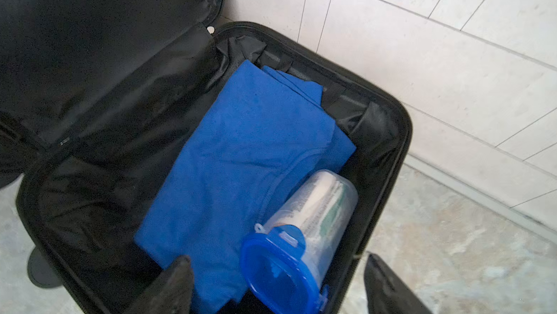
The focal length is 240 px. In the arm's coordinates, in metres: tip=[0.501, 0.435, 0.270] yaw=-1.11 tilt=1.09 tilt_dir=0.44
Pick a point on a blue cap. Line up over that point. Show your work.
Blue cap: at (303, 288)
Spot straight below the gripper: (260, 297)
Gap right in the image: about 0.038 m
Gap up in the image: about 0.005 m
Image right, in the arm's axes = (cos(yaw), sin(yaw)) = (cos(-1.11), sin(-1.11)) = (0.445, -0.896)
Image up, in the arm's axes = (-sin(yaw), cos(yaw)) = (0.896, 0.445)
Move = gap right * image right + gap up * image up = 0.038 * (0.445, -0.896) + 0.005 * (0.896, 0.445) = (0.021, -0.032) m
Target = tip + move = (0.501, 0.435) + (0.021, -0.032) = (0.522, 0.403) m
Distance to move = sqrt(0.021^2 + (-0.032)^2) = 0.038 m
Lined up already (within 0.02 m)? 0.038 >= 0.02, so no
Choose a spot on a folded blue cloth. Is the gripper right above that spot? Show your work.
Folded blue cloth: at (238, 161)
Spot straight below the gripper: (260, 297)
Gap right in the image: about -0.030 m
Gap up in the image: about 0.133 m
Image right, in the arm's axes = (cos(yaw), sin(yaw)) = (cos(-1.11), sin(-1.11)) = (0.445, -0.896)
Image up, in the arm's axes = (-sin(yaw), cos(yaw)) = (0.896, 0.445)
Move = gap right * image right + gap up * image up = -0.030 * (0.445, -0.896) + 0.133 * (0.896, 0.445) = (0.106, 0.086) m
Target = tip + move = (0.501, 0.435) + (0.106, 0.086) = (0.607, 0.521) m
Distance to move = sqrt(0.106^2 + 0.086^2) = 0.136 m
Lined up (within 0.02 m)? 0.136 >= 0.02, so no
